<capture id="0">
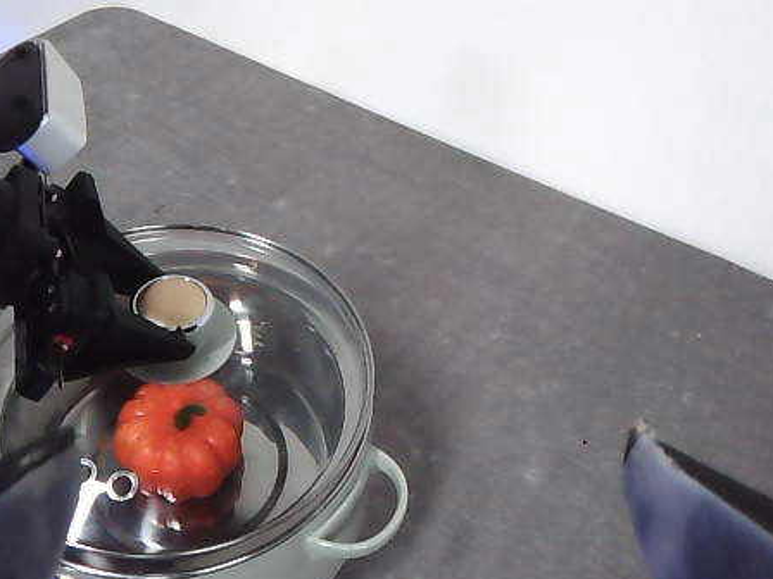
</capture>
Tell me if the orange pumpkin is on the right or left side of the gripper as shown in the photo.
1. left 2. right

1

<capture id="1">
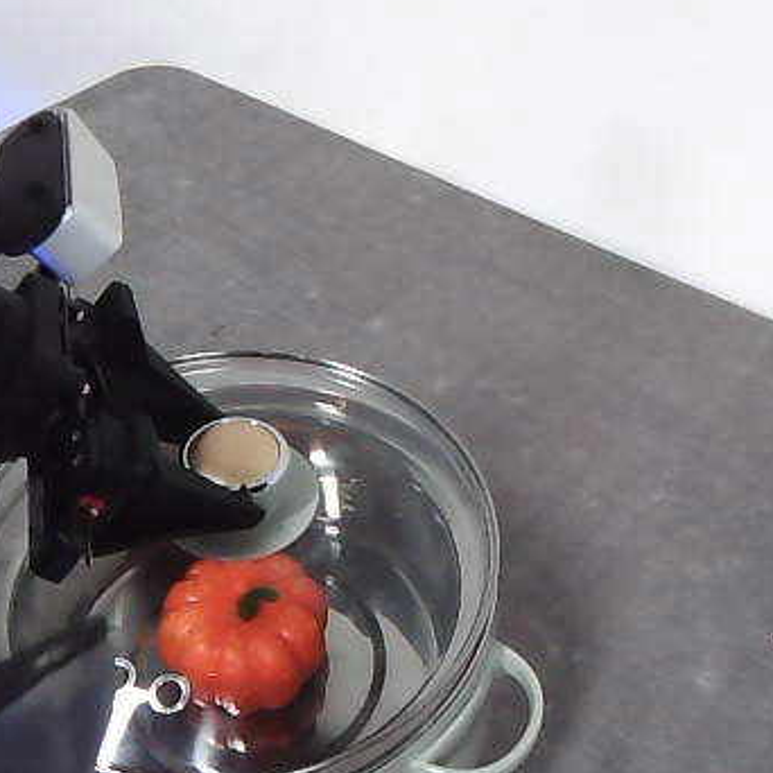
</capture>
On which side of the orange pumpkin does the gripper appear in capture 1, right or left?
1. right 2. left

1

